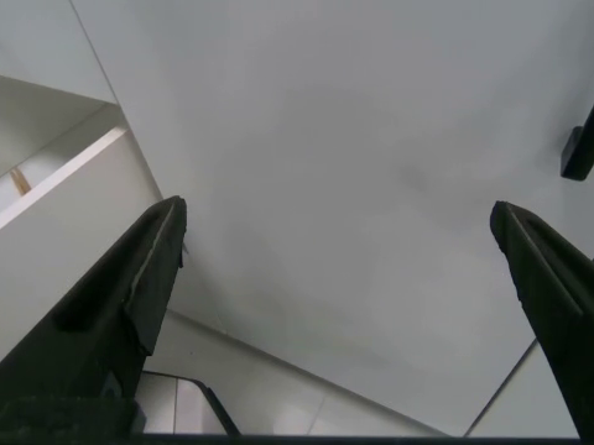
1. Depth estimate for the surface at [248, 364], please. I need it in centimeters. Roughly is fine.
68 cm
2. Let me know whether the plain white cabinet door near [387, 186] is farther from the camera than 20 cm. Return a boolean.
true
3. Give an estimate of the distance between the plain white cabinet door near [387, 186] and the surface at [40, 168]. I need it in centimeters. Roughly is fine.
67 cm
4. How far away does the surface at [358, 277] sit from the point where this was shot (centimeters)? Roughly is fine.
38 cm
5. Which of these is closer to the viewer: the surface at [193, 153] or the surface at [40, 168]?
the surface at [193, 153]
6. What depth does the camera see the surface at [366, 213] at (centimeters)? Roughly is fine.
32 cm
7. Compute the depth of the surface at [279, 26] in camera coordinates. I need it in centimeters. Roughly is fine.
24 cm
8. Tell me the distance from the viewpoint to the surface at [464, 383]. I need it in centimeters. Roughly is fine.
41 cm
